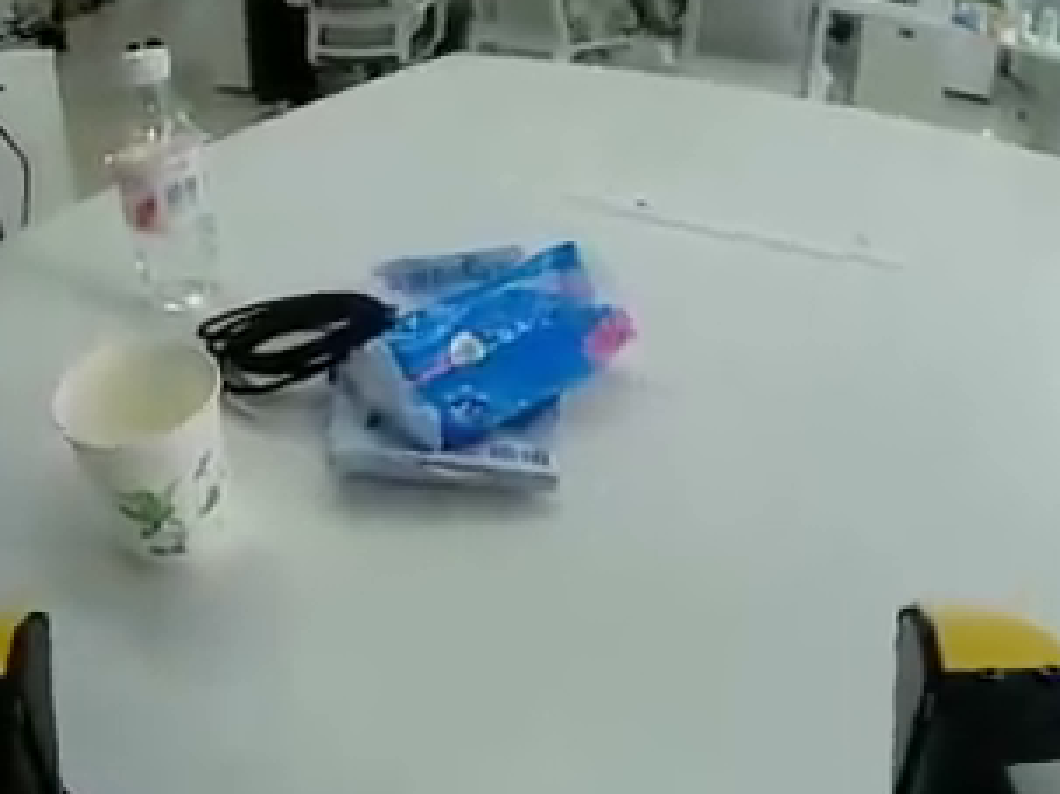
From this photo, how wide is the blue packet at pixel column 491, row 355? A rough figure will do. roughly 3 inches
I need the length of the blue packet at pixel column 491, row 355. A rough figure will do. roughly 5 inches
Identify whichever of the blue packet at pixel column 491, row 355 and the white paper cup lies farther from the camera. the blue packet
